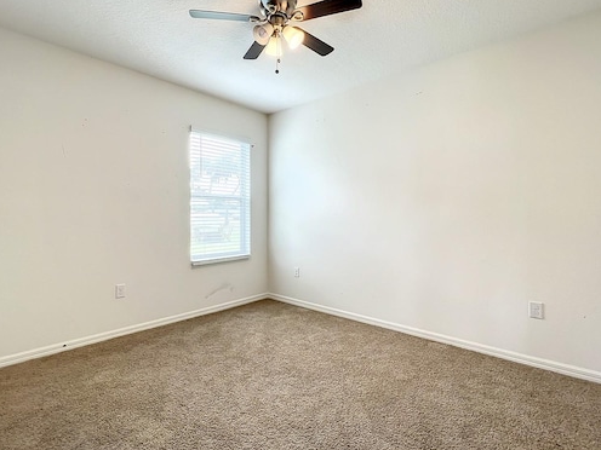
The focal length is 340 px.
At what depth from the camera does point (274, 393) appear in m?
2.14

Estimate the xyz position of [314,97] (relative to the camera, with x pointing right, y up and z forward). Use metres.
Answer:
(0.15, 1.46, 3.81)

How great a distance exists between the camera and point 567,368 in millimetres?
2468

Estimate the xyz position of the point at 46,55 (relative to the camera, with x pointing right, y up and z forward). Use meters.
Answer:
(-2.02, 1.35, 2.54)

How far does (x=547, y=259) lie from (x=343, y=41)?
2.21 metres

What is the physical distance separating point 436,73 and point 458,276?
70.2 inches

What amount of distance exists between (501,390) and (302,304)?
2230 mm

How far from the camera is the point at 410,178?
320cm

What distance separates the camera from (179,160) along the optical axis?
3.45 m

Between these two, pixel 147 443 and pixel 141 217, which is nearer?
pixel 147 443

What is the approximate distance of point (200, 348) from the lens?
280cm

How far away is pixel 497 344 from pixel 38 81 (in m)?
4.15

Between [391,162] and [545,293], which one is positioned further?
[391,162]

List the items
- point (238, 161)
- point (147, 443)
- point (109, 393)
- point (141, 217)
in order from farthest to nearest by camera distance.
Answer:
point (238, 161)
point (141, 217)
point (109, 393)
point (147, 443)

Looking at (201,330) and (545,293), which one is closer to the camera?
(545,293)

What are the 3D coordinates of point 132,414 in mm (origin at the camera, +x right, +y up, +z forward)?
(-943, -1056, 1876)

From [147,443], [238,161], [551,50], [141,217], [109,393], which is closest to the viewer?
[147,443]

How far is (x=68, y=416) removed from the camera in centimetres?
183

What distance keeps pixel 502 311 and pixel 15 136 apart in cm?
395

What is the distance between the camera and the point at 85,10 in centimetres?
213

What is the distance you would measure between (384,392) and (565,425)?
92 cm

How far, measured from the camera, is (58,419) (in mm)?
1807

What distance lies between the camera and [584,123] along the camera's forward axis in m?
2.36
